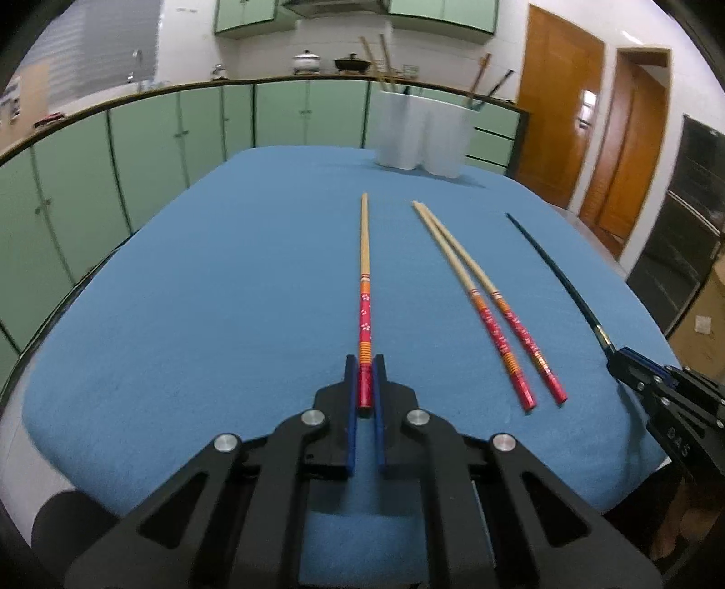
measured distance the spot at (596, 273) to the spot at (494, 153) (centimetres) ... 194
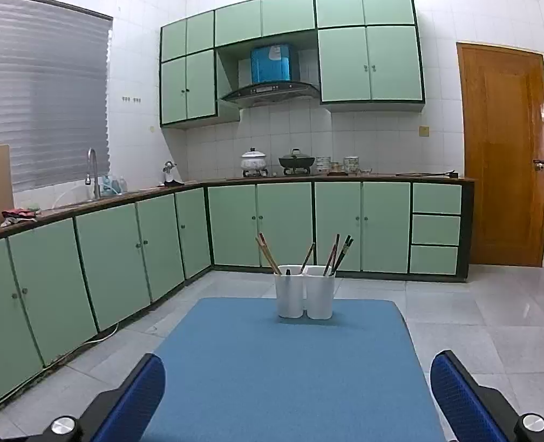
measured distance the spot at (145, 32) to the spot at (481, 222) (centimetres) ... 356
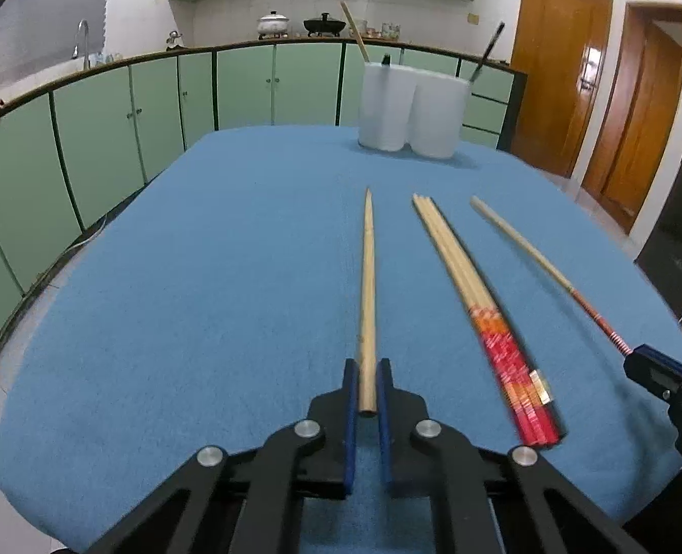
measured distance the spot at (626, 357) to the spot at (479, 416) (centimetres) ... 11
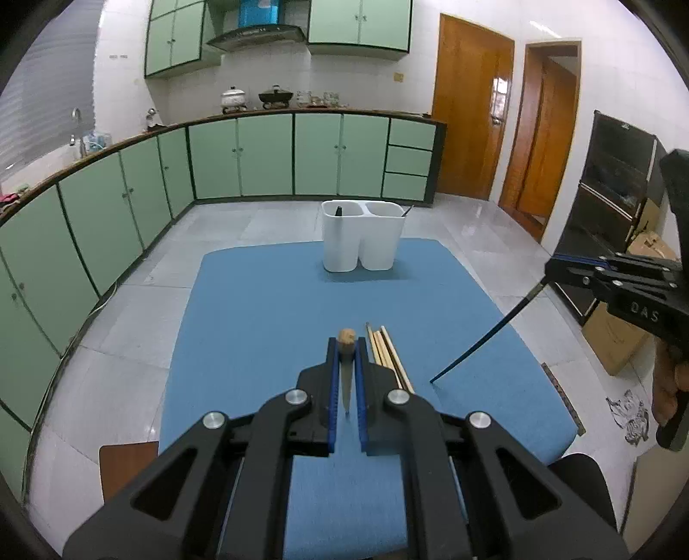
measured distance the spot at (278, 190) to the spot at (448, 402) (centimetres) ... 212
